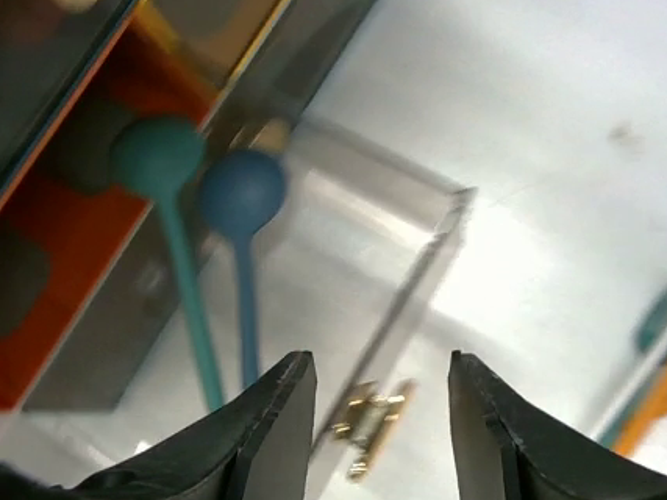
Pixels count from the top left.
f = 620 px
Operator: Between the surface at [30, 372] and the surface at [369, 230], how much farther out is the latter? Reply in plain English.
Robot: Roughly 7.4cm farther from the camera.
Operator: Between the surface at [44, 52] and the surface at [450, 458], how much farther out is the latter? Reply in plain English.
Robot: Roughly 10.3cm farther from the camera.
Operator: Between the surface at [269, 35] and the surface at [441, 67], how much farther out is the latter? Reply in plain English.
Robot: Roughly 6.3cm farther from the camera.
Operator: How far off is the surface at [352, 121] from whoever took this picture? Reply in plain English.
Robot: 36.3cm, roughly.
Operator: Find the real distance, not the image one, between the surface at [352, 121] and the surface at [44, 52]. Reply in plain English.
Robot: Just about 19.2cm.
